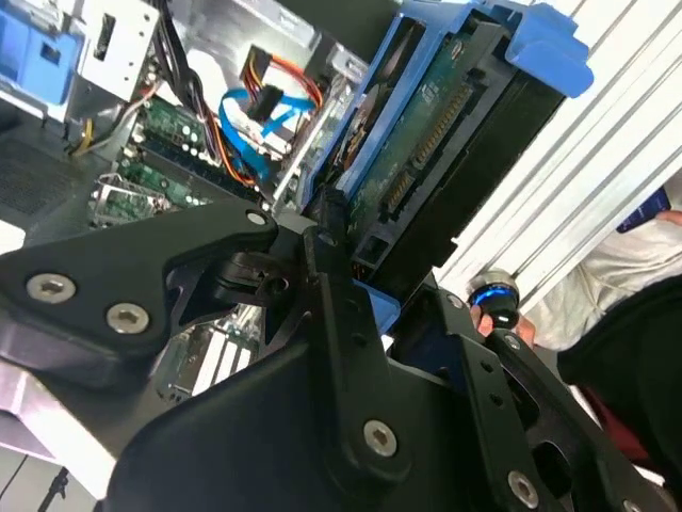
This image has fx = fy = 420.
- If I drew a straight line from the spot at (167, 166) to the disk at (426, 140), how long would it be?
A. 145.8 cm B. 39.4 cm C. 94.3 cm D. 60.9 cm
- B
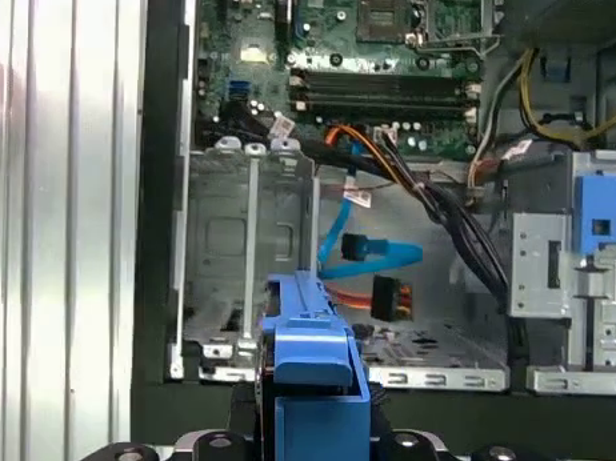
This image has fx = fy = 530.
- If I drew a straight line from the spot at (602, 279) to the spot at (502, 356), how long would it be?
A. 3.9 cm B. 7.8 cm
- B
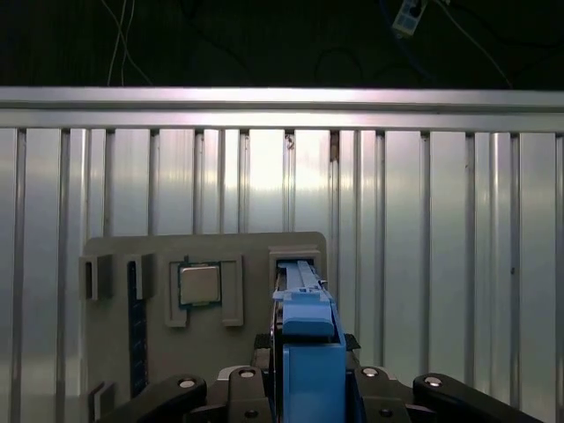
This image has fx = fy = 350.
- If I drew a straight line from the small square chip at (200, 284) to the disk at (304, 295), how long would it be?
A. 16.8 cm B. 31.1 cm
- A
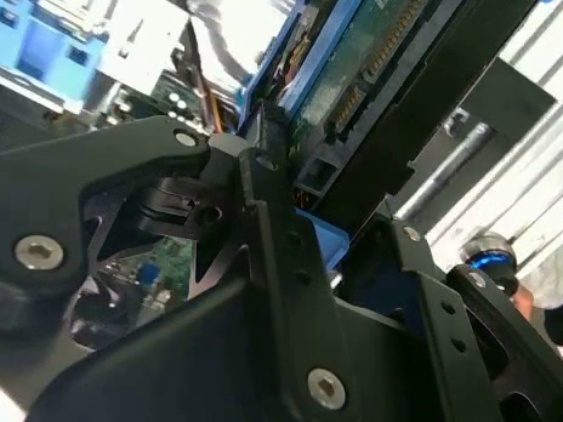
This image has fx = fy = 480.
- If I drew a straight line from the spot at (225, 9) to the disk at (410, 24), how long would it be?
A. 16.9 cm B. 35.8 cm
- B
